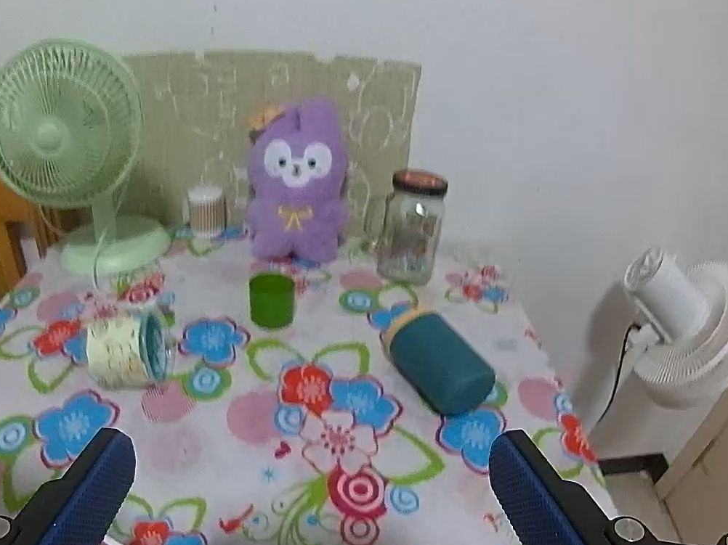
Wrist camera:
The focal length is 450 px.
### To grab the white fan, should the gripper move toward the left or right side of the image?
right

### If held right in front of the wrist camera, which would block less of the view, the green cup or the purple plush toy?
the green cup

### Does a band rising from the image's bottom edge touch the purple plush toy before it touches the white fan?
no

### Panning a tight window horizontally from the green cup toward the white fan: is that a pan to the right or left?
right

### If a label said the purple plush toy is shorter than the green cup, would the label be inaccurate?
yes

